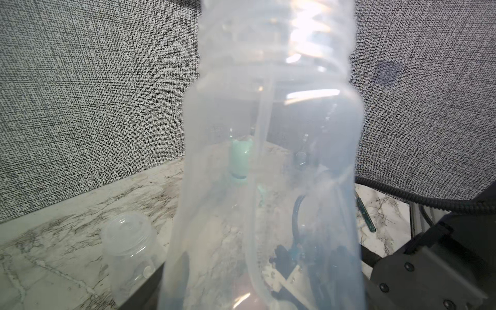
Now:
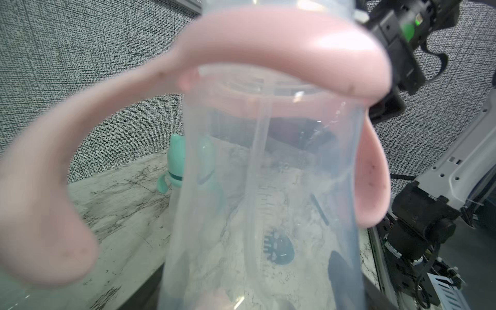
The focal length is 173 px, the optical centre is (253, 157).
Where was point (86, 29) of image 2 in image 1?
[168, 47]
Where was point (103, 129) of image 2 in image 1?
[173, 126]
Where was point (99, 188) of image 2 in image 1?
[170, 173]
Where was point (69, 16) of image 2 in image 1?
[158, 40]
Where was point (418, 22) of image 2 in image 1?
moved
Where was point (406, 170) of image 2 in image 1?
[480, 192]
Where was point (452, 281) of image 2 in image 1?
out of view
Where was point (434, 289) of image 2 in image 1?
out of view
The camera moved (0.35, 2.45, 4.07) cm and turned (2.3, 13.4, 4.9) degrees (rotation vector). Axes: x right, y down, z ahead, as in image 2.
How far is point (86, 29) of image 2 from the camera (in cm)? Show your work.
In image 1: (168, 47)
Lens distortion: small, but non-square pixels can throw off triangulation
Depth by eye ≈ 39.9 cm
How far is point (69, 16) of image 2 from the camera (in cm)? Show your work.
In image 1: (158, 40)
Lens distortion: small, but non-square pixels can throw off triangulation
Depth by eye ≈ 37.1 cm
